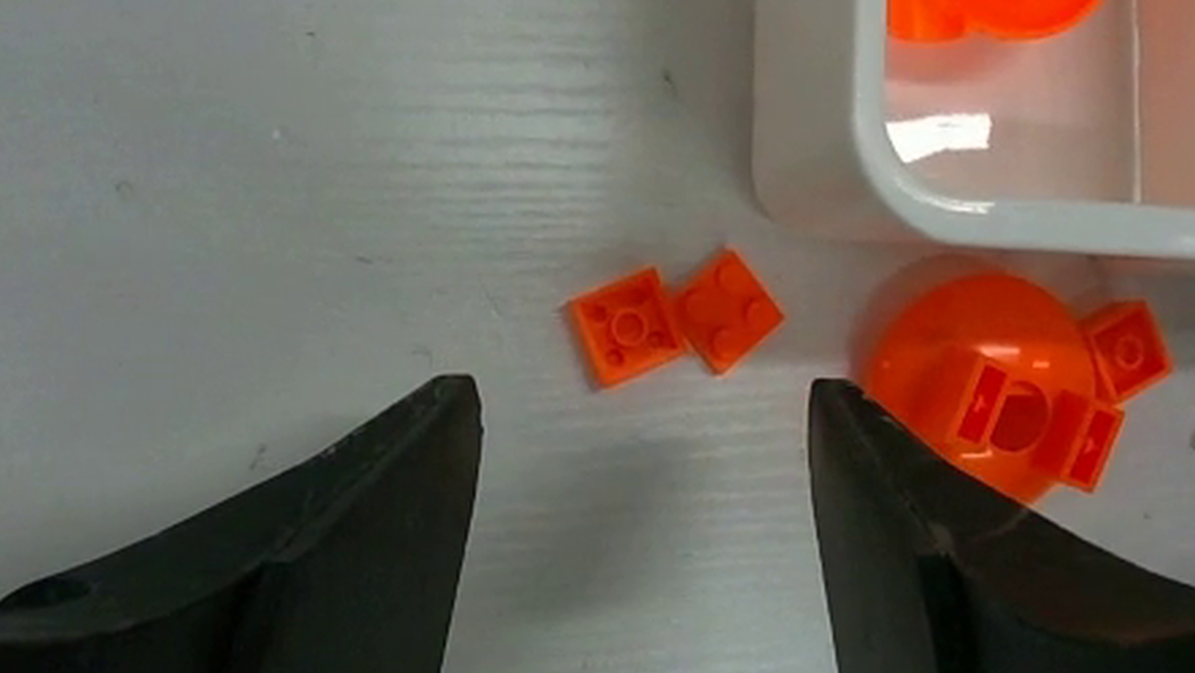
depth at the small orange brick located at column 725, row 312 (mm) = 184
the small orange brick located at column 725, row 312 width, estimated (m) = 0.016
